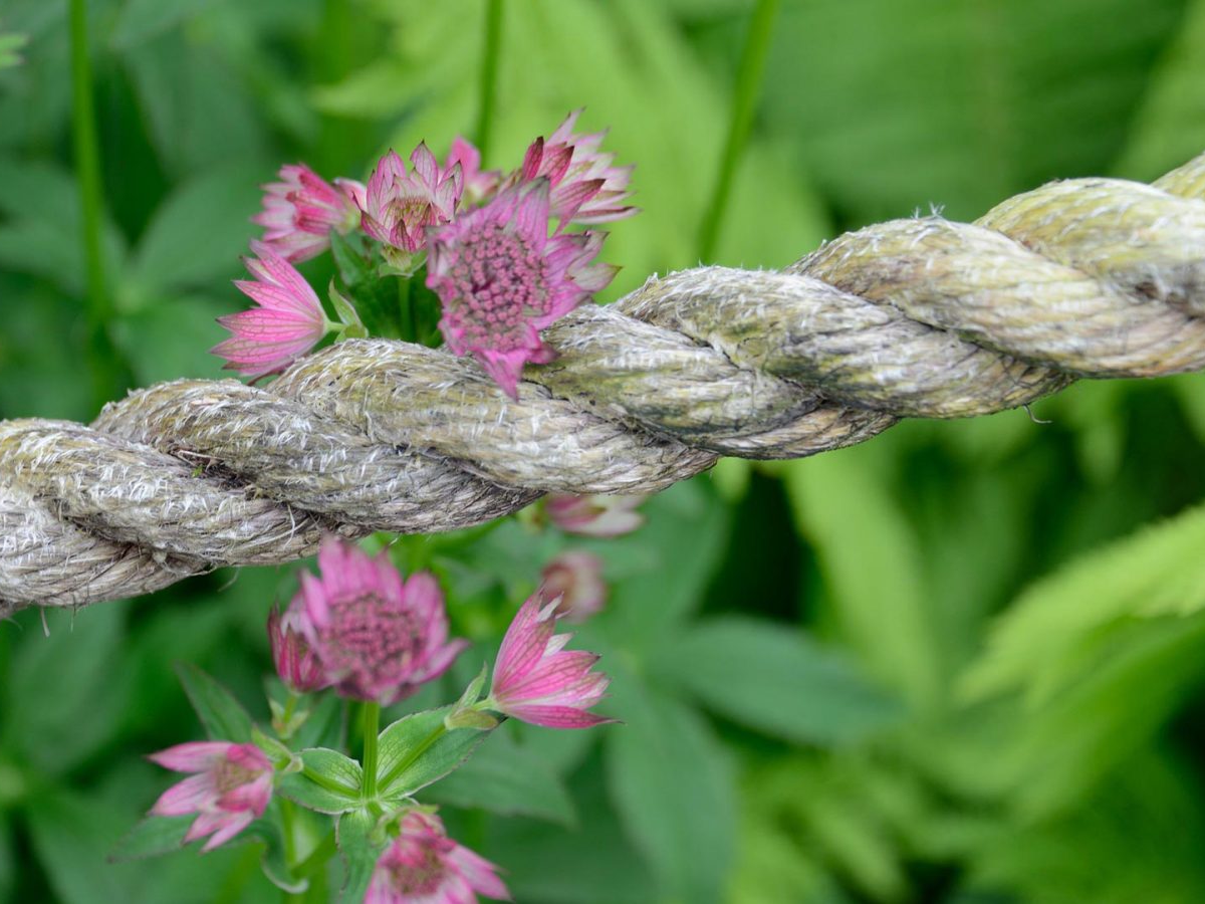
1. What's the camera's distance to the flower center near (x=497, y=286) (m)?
About 0.257 metres
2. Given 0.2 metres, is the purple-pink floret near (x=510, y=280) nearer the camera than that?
No
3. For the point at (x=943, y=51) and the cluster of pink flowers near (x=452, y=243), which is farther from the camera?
The point at (x=943, y=51)
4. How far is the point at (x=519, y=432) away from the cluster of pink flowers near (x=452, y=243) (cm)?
About 2.7 centimetres
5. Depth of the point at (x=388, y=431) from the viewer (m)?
About 0.266 metres
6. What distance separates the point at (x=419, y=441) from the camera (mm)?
About 265 millimetres
